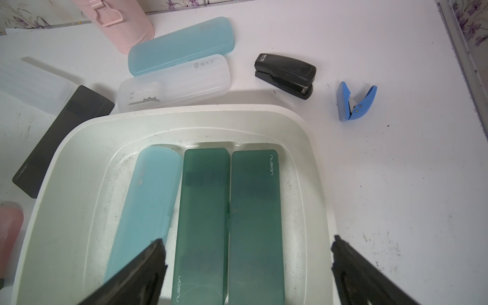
Would a gripper starting at the left edge of the image have more or less risk of hitting the blue clip than one at the right edge?
=> less
If the camera panned left, would the blue clip's distance from the centre of the view grow?
=> yes
